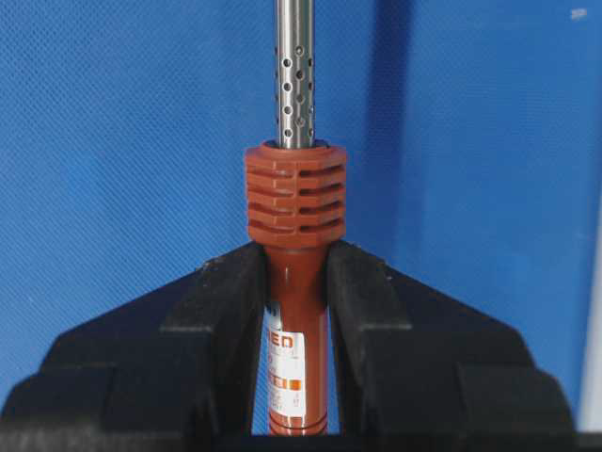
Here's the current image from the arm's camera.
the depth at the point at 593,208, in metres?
Maybe 0.18m.
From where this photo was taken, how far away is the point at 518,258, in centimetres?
About 18cm from the camera.
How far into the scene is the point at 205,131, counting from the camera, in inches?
It's 7in away.
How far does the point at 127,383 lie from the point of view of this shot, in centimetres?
Depth: 7cm.
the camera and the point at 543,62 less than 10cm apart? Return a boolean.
false
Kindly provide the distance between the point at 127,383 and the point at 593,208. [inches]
My estimate is 6in.
